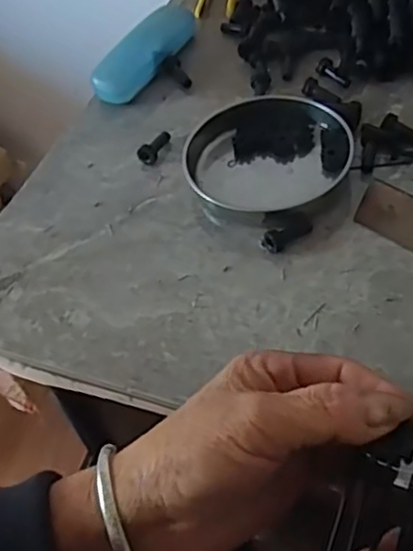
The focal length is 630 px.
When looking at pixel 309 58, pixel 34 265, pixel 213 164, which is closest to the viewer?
pixel 34 265

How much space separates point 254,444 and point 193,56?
529 mm

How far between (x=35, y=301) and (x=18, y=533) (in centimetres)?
25.2

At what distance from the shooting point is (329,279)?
18.35 inches

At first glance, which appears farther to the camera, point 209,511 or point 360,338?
point 360,338

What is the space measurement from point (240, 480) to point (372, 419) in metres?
0.057

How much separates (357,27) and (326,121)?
14.7cm

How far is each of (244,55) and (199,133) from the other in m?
0.147

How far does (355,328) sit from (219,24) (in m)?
0.438

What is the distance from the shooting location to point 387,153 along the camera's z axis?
0.536 m

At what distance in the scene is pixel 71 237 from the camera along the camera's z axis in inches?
20.93

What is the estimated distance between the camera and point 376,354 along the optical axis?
1.396ft

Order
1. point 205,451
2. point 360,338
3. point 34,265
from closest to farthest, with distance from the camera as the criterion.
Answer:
point 205,451, point 360,338, point 34,265

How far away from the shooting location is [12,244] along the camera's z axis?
0.538 metres

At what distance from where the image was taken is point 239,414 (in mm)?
257

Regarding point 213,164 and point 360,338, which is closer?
point 360,338

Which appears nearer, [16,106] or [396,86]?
[396,86]

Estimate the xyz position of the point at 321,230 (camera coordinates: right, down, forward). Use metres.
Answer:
(0.092, -0.036, 0.498)

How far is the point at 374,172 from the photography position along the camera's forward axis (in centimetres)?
53.6

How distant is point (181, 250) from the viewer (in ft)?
1.661

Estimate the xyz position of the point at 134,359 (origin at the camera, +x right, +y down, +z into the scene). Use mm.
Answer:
(-50, 58, 450)

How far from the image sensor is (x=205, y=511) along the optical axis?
0.258m

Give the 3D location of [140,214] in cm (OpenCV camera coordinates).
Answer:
(-5.6, -5.2, 53.8)
